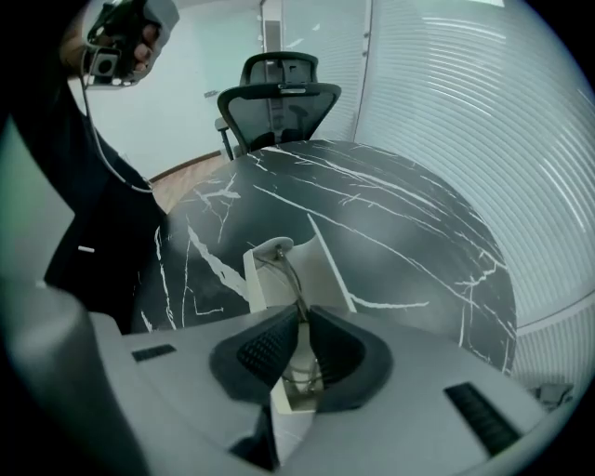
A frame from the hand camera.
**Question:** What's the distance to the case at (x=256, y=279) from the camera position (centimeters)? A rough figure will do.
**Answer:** Looking through the camera, the case at (x=256, y=279) is about 13 cm away.

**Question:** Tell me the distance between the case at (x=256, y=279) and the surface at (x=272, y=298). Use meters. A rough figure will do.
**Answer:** The 3D distance between the case at (x=256, y=279) and the surface at (x=272, y=298) comes to 0.03 m.

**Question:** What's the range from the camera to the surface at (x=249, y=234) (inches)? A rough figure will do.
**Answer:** From the viewpoint of this photo, the surface at (x=249, y=234) is 7 in away.

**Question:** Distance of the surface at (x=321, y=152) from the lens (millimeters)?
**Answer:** Looking through the camera, the surface at (x=321, y=152) is about 349 mm away.

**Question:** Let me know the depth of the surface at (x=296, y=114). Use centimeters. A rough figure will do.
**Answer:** Seen from the camera, the surface at (x=296, y=114) lies at a depth of 51 cm.

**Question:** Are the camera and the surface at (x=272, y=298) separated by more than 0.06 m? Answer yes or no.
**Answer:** Yes.

